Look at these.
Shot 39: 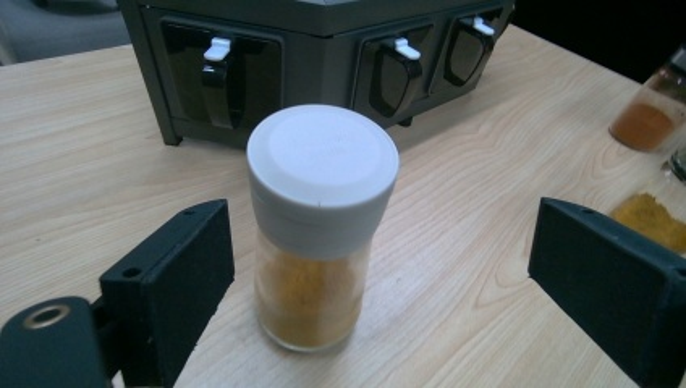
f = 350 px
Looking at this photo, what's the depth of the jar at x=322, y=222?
0.127 metres
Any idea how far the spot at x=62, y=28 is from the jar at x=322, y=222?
2.307 metres
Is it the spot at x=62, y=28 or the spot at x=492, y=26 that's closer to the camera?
The spot at x=492, y=26
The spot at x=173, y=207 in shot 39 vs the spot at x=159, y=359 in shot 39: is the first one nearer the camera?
No
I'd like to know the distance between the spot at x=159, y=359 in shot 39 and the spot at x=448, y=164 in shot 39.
0.340 metres
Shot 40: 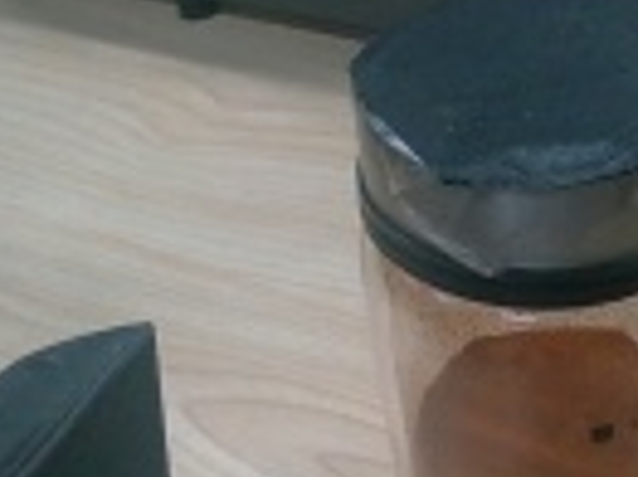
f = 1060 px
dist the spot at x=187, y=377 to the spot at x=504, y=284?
0.158 metres
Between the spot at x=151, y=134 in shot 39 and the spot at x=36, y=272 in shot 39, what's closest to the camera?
The spot at x=36, y=272 in shot 39
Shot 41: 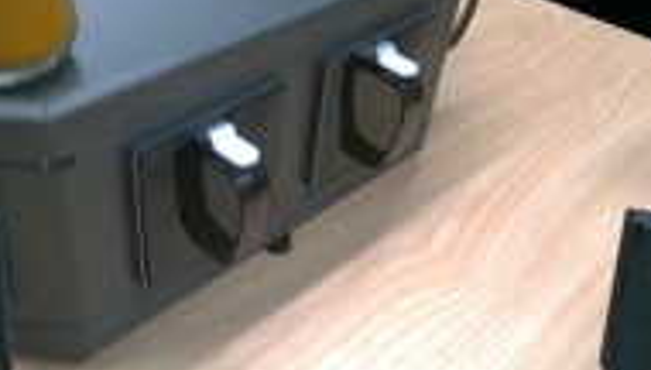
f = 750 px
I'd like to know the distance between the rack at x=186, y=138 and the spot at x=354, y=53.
0.106 metres
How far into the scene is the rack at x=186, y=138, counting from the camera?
0.298 metres
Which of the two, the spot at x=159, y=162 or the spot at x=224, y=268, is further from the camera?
The spot at x=224, y=268
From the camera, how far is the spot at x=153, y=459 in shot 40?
0.095 metres
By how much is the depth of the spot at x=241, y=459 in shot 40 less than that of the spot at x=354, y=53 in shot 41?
0.099 metres
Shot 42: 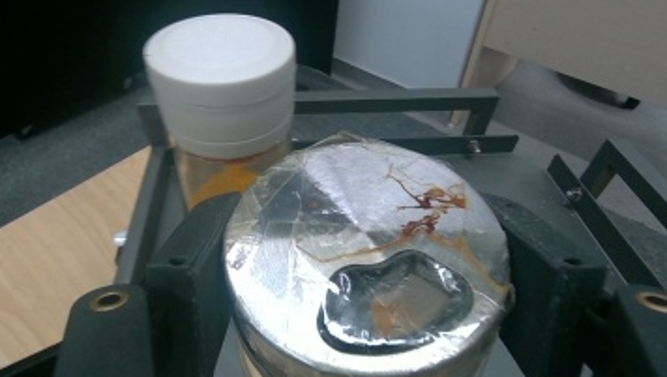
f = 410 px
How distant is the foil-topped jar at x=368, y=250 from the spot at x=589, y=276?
0.037 metres
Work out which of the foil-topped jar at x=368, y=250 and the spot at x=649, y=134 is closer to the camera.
The foil-topped jar at x=368, y=250
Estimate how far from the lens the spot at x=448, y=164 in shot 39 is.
0.366 metres
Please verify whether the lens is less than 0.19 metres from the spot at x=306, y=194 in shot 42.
Yes
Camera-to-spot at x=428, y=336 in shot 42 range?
0.066 metres
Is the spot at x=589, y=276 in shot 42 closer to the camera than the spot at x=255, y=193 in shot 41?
Yes
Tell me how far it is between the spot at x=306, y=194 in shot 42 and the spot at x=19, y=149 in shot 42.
1.635 metres
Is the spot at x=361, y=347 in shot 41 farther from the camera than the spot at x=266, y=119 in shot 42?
Yes
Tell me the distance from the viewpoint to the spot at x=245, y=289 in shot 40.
0.322 metres
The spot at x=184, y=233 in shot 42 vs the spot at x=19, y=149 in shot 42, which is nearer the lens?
The spot at x=184, y=233 in shot 42
